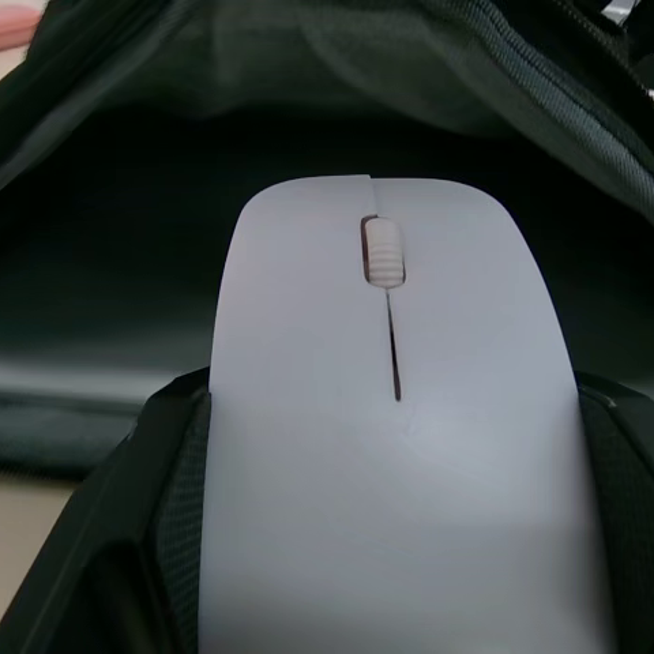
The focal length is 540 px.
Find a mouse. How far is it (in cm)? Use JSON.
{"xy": [398, 496], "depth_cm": 7.3}
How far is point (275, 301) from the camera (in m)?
0.089
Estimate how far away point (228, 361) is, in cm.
8.3
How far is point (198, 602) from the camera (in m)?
0.067
